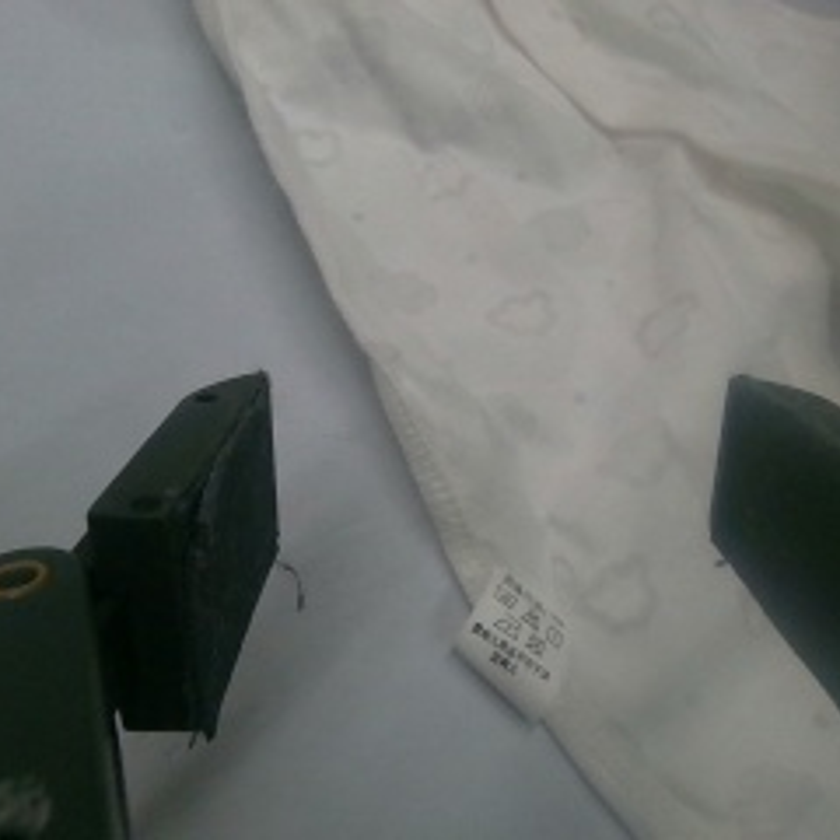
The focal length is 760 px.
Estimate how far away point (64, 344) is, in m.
0.146
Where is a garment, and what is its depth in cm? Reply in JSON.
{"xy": [596, 180], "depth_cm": 21.2}
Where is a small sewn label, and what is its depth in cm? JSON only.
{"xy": [516, 635], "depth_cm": 13.7}
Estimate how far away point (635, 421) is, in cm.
16.8
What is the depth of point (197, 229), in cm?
16.8
